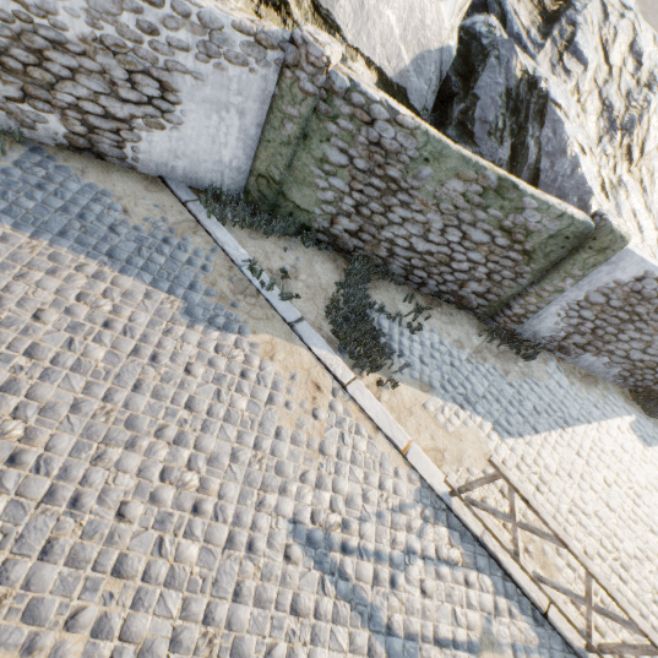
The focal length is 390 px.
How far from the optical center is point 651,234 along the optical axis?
12.6 m

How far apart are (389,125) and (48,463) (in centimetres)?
683

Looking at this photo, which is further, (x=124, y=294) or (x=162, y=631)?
(x=124, y=294)

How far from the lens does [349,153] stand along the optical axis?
7159mm

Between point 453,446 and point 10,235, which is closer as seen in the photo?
point 10,235

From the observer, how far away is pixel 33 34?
5.84 metres

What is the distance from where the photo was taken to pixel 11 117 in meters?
6.65

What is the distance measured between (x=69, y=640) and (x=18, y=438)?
2.12 m

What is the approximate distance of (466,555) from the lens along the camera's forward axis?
226 inches

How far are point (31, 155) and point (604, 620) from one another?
12.1m

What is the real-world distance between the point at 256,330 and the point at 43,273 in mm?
3066

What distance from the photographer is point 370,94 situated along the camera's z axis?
6.47 metres

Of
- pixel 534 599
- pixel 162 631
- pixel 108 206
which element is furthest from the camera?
pixel 108 206

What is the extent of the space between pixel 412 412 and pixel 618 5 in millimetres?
17134

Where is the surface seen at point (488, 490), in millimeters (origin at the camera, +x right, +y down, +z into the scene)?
(2762, 2813, 6627)

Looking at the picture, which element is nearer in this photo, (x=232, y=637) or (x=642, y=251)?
(x=232, y=637)

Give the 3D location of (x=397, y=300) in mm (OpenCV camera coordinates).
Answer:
(1514, -601, 8642)

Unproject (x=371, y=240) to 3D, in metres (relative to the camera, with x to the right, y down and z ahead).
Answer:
(0.91, -1.85, 8.41)

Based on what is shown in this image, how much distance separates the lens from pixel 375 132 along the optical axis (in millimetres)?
6842

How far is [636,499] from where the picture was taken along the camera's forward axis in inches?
321

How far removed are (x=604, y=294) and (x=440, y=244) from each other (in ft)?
12.6

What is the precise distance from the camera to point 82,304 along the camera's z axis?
5573 millimetres

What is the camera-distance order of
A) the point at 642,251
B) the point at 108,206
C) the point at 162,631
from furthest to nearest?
the point at 642,251 → the point at 108,206 → the point at 162,631
